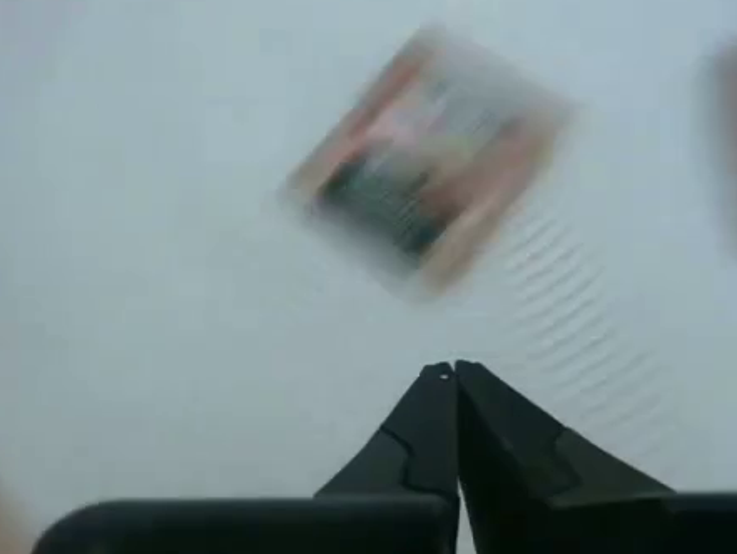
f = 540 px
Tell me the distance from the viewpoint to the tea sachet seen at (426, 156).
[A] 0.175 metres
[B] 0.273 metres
[A]
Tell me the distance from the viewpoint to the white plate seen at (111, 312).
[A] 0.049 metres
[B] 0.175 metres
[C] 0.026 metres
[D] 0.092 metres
[B]
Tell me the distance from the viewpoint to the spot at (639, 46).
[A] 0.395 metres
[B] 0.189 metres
[B]
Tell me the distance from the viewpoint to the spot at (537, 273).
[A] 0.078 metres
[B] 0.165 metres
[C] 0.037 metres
[B]
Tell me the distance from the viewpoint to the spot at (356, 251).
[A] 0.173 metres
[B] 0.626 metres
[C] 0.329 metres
[A]
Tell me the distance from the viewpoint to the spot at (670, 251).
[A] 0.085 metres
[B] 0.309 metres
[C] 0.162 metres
[C]
